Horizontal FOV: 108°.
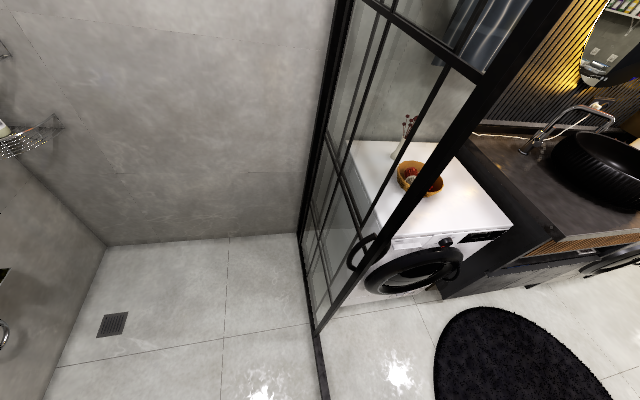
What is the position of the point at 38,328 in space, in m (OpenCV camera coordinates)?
(-1.202, 0.549, 0.990)

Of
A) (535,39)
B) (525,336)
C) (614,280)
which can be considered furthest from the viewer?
(614,280)

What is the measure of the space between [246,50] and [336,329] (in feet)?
4.735

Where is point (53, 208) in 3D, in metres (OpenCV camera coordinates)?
(-1.247, 0.040, 1.085)

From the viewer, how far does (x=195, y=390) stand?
1.093 meters

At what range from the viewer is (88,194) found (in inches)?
44.41

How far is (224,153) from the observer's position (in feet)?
3.609

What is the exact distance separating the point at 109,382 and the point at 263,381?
2.271 ft

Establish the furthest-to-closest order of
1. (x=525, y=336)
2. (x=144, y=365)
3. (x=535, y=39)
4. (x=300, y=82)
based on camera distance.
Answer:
(x=525, y=336), (x=144, y=365), (x=300, y=82), (x=535, y=39)

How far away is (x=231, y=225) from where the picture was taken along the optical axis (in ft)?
5.039

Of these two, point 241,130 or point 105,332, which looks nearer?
point 241,130

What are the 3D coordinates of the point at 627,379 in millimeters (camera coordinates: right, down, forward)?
(1944, 1135, 1465)

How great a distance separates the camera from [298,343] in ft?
4.225

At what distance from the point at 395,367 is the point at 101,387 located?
1.432m

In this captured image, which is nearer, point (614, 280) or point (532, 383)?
point (532, 383)

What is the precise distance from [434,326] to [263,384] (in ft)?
3.497

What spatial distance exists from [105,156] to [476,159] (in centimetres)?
174.2

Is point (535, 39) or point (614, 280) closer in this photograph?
point (535, 39)

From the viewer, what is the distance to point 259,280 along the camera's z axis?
4.842ft

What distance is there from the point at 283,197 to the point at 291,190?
76 mm

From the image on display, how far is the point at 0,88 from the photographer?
0.749 meters

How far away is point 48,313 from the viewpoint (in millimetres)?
1039

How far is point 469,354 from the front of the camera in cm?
139.4
